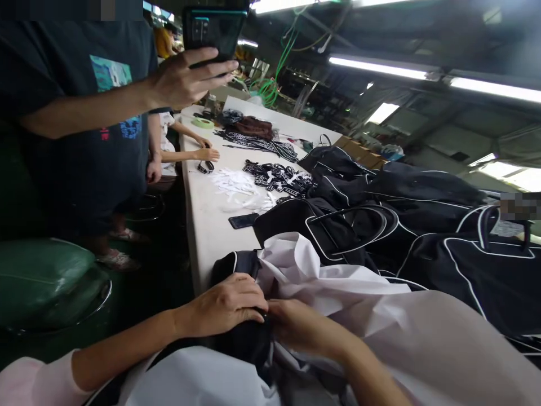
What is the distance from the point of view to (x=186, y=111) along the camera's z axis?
1594 mm

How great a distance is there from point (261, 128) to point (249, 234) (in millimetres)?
1387

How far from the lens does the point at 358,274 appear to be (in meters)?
0.36

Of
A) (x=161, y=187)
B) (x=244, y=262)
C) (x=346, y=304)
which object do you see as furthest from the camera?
(x=161, y=187)

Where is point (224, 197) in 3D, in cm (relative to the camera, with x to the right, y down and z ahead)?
(-23.5, -3.5, 86.7)

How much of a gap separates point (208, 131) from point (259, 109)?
0.71 m

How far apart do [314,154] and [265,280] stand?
1.47 metres

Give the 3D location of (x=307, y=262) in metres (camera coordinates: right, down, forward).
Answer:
(0.072, 0.156, 0.361)

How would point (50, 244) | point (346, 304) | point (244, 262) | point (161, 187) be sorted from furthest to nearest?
point (161, 187), point (50, 244), point (244, 262), point (346, 304)

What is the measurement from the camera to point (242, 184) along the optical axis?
1022 mm

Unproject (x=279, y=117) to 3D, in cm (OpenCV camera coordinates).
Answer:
(9.1, -129.5, 201.4)

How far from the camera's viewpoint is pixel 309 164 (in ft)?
5.31

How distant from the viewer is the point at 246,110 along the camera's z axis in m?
1.72

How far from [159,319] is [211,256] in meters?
0.37

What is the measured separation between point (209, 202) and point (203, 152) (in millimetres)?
360

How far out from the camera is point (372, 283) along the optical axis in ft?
1.07

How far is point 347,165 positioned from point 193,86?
4.253ft

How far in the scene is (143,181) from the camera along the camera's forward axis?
703 millimetres

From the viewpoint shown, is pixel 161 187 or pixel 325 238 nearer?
pixel 325 238

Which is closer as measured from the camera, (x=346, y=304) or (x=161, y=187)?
(x=346, y=304)

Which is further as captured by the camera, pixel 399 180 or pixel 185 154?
pixel 185 154

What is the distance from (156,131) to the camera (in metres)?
0.65

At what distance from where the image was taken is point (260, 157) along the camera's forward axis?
1374mm
